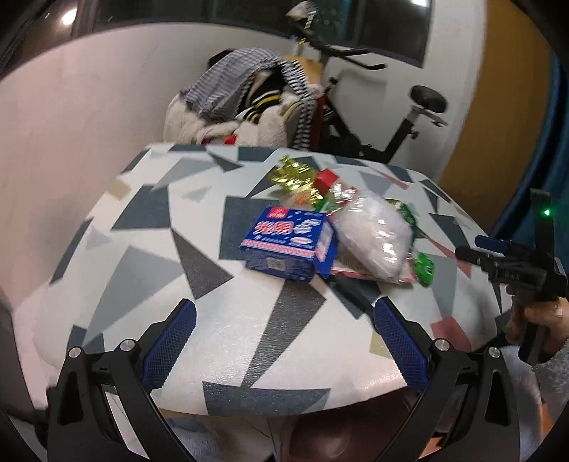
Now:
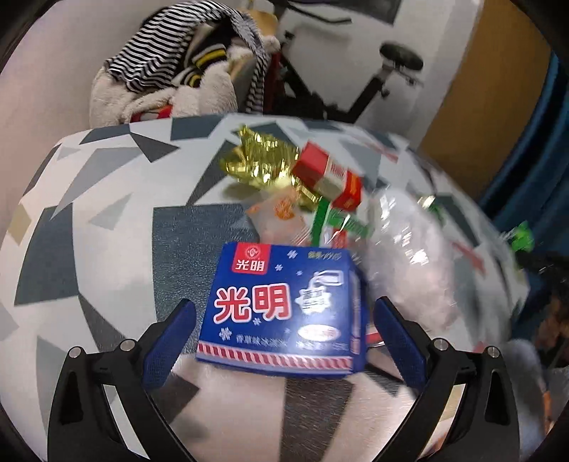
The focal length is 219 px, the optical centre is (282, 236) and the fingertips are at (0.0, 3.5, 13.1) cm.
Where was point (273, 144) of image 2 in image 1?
[305, 169]
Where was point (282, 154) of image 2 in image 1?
[309, 175]
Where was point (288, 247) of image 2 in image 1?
[297, 210]
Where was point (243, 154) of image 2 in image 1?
[283, 172]
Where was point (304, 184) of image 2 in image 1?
[320, 193]
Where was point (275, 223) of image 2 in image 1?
[293, 205]
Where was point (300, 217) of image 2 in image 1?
[311, 207]
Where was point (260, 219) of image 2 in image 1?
[286, 204]
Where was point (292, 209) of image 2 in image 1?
[306, 201]
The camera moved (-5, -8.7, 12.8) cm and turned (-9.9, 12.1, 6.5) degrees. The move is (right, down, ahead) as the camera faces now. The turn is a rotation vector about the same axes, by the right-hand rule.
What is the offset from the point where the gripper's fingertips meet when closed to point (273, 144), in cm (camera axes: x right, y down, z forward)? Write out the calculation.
In image 1: (305, 169)
Lens distortion: small
Without the rotation = (305, 169) rotated by (9.9, -12.1, -6.5) degrees = (248, 125)
Shift in x = 248 - 273 = -25 px
Pixels from centre = 248 - 282 = -34 px
Depth = (focal length * move right - pixels from centre * move ahead) / shift = (219 * (-5) - (-34) * 12.8) / (-25) = (-1095 - (-435.2)) / (-25) = -659.8 / (-25) = 26.4 cm
Right of the camera ≈ -1.1 cm
Down from the camera ≈ -11.7 cm
From the fingertips = (right, down, depth) - fingertips = (-1.1, -11.7, 26.4) - (0.0, 3.5, 13.1) = (-1.1, -15.2, 13.3) cm
Would closing now pinch that exact spot? no
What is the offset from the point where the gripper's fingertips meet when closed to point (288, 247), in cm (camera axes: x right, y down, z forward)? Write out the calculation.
In image 1: (297, 210)
Lens distortion: small
Without the rotation = (297, 210) rotated by (9.9, -12.1, -6.5) degrees = (245, 171)
Shift in y = 171 - 247 = -76 px
Pixels from centre = 171 - 236 = -65 px
Depth = (focal length * move down - pixels from centre * move ahead) / shift = (219 * (-8.7) - (-65) * 12.8) / (-76) = (-1905.3 - (-832)) / (-76) = -1073.3 / (-76) = 14.1 cm
Right of the camera = (x - centre x) * depth / focal length = (288 - 282) * 14.1 / 219 = 0.4 cm
Down from the camera = (y - centre y) * depth / focal length = (247 - 236) * 14.1 / 219 = 0.7 cm
From the fingertips = (right, down, depth) - fingertips = (0.4, 0.7, 14.1) - (0.0, 3.5, 13.1) = (0.4, -2.8, 1.0) cm
Would closing now pinch that exact spot? no
